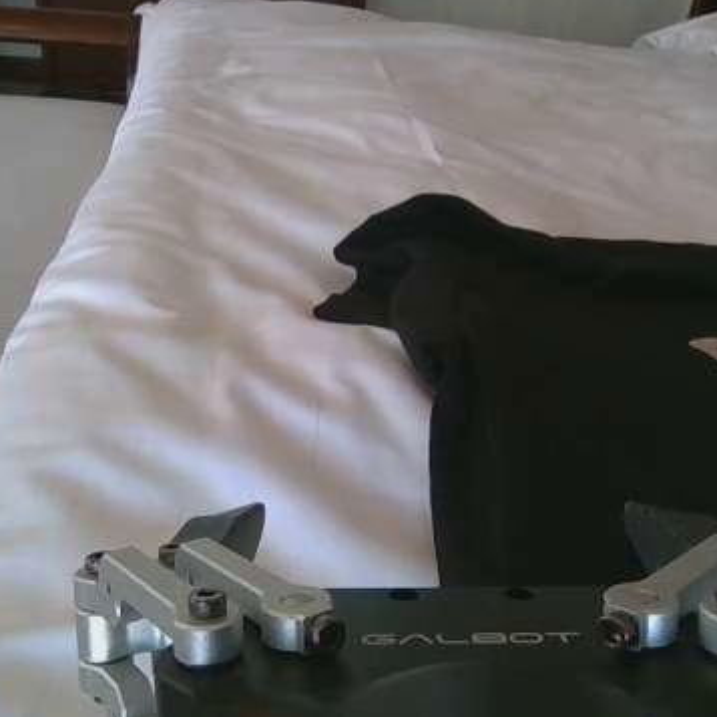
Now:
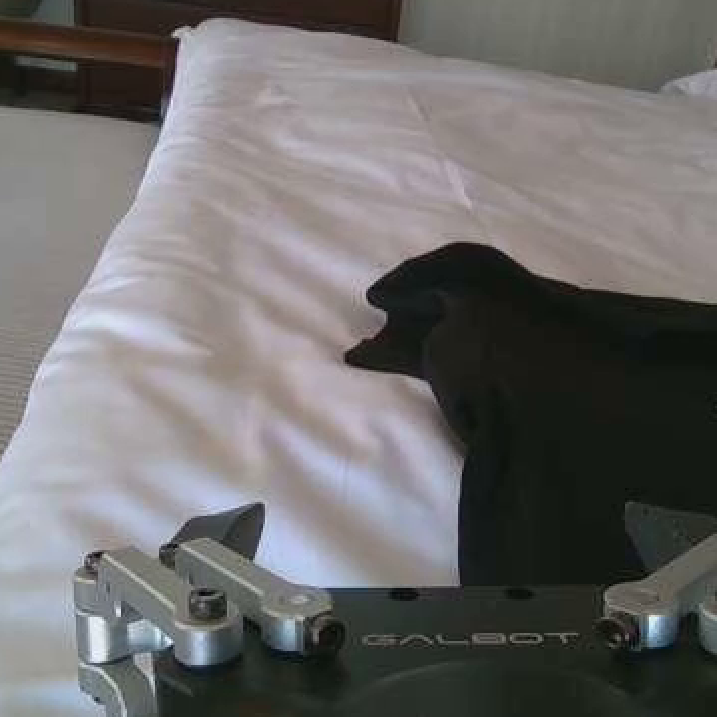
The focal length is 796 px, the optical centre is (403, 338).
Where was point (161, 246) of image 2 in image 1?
[127, 215]
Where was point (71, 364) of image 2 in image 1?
[39, 333]
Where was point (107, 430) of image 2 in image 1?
[74, 394]
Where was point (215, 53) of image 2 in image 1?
[178, 26]
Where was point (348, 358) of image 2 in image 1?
[317, 313]
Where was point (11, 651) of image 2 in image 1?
out of view
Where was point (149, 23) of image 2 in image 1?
[112, 1]
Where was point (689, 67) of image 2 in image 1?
[661, 20]
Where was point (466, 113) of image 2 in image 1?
[434, 73]
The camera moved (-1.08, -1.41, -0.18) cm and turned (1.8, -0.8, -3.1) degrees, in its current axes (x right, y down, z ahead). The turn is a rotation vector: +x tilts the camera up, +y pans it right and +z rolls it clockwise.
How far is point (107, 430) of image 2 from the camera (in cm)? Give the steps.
Same point in image 1: (74, 394)
Lens distortion: small
With the camera's turn undone = (74, 394) rotated by (-1.8, 0.8, 3.1) degrees = (83, 401)
Parallax in y = 401 - 430 = -29 px
Pixels from centre = 401 - 338 = 63 px
Depth = (focal length · move down - pixels from centre · move ahead) / parallax = (796 · (-1.41) - 63 · (-0.18)) / (-29) = (-1122.36 - (-11.34)) / (-29) = -1111.02 / (-29) = 38.3 cm
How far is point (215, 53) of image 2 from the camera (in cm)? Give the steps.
Same point in image 1: (178, 26)
Lens distortion: small
With the camera's turn undone = (178, 26) rotated by (-1.8, 0.8, 3.1) degrees = (209, 44)
Parallax in y = 44 - 53 = -9 px, too small to triangulate
Depth ≈ 130.5 cm
